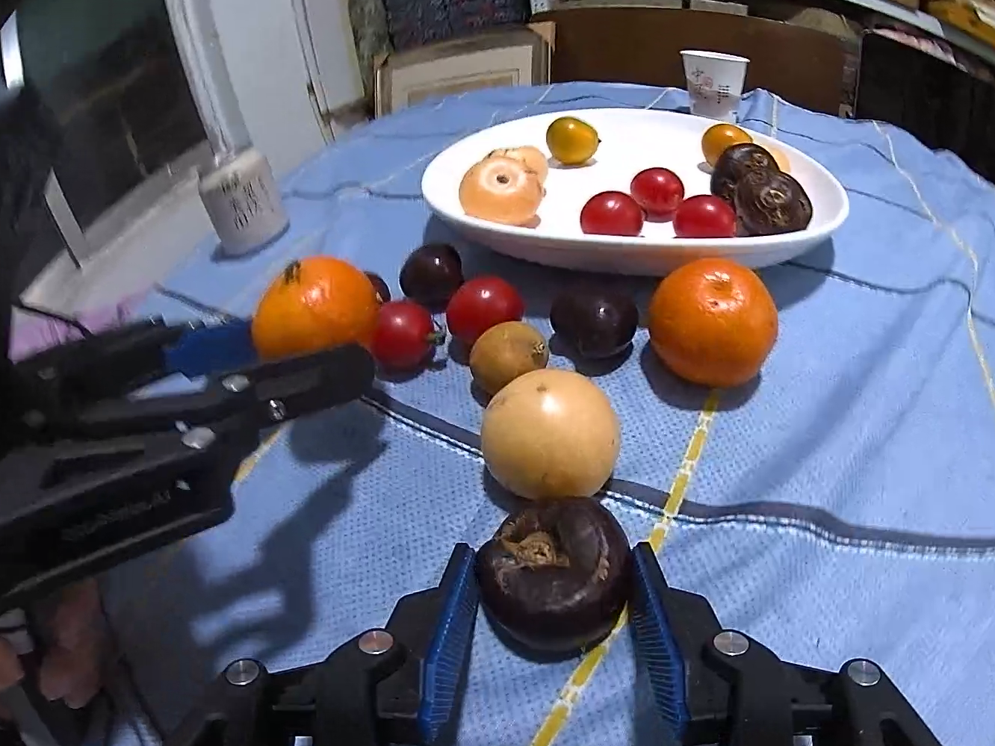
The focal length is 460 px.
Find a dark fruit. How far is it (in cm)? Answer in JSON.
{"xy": [556, 566], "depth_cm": 11.0}
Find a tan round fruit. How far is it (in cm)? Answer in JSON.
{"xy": [548, 431], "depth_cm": 12.1}
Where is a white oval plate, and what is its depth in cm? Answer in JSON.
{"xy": [635, 138], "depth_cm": 30.9}
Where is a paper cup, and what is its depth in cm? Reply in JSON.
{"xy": [714, 74], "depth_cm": 34.4}
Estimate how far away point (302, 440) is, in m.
0.17
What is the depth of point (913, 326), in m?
0.17
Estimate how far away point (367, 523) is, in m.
0.14
